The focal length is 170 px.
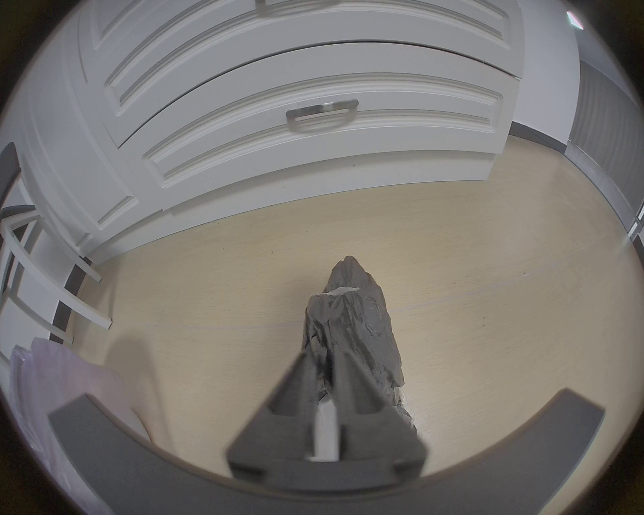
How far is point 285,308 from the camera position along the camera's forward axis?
22.4cm

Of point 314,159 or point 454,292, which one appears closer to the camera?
point 454,292

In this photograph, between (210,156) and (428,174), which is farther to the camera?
(428,174)

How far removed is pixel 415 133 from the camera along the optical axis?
24.3cm

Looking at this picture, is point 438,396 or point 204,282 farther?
point 204,282

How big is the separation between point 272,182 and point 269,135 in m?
0.093

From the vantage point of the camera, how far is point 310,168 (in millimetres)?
300

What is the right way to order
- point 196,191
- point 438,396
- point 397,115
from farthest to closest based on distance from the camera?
point 196,191 → point 397,115 → point 438,396

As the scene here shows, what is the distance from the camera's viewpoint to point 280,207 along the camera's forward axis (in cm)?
35.8

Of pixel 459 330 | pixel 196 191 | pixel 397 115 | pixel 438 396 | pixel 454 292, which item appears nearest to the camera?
pixel 438 396

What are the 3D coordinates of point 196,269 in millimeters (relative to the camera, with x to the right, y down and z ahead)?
(-249, 24, 299)

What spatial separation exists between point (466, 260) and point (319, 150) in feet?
0.970

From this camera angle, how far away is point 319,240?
287 mm

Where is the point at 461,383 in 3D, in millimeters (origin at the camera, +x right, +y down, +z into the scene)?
(151, 137, 131)

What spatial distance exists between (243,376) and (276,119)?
0.363 metres

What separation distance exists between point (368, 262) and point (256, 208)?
0.890 feet

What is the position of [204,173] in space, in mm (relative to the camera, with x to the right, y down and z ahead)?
(-225, -162, 274)

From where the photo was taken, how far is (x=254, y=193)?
1.100 ft

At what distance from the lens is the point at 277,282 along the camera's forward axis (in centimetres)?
25.2

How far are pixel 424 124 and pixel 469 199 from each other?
18.3cm

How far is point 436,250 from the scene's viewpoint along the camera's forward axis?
23.7 centimetres

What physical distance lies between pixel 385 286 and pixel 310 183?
24.0cm

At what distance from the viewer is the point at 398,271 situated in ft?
0.748
